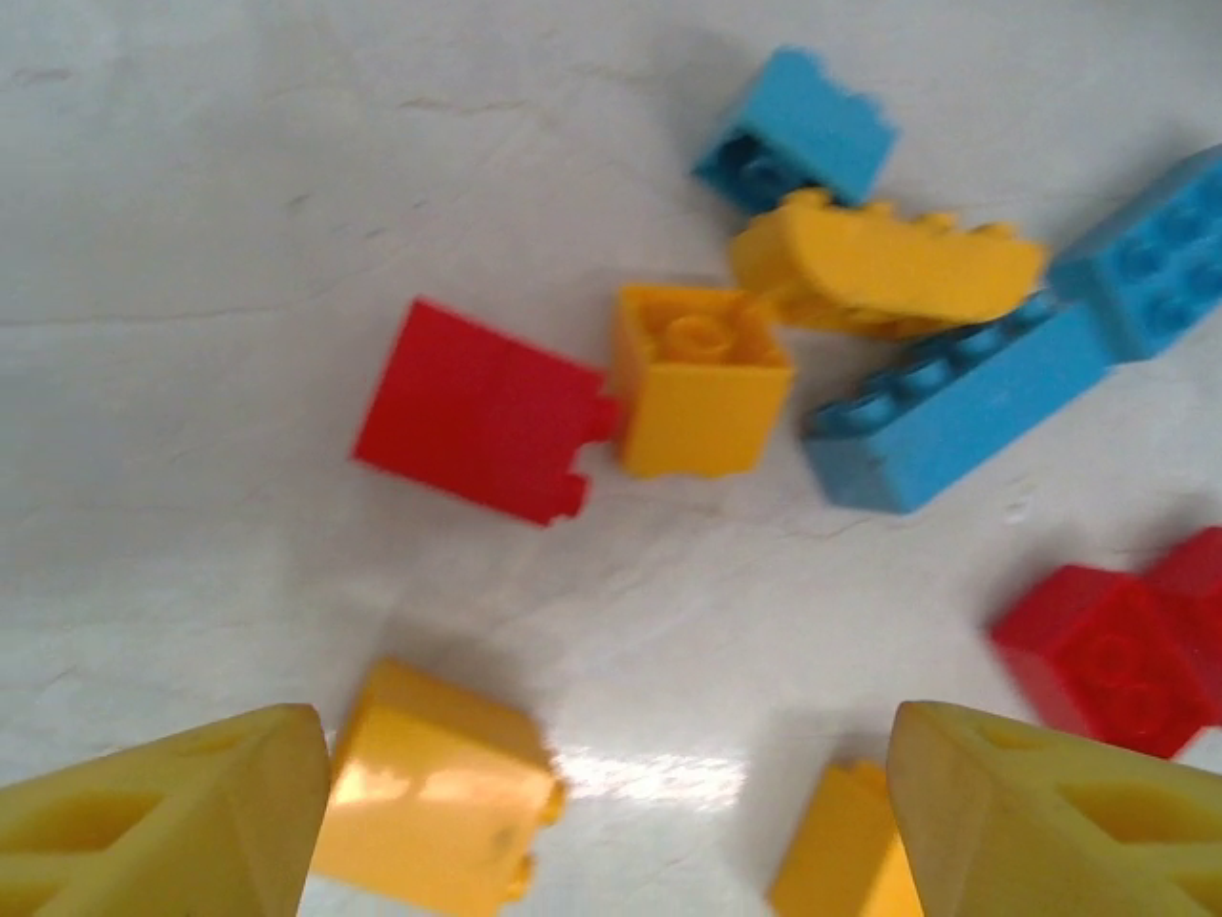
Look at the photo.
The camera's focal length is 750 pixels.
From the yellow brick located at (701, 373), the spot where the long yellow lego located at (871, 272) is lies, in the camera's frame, 36 mm right, 22 mm up and 7 mm forward.
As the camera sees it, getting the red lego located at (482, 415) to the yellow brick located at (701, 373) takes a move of 41 mm right, 9 mm up and 11 mm forward.
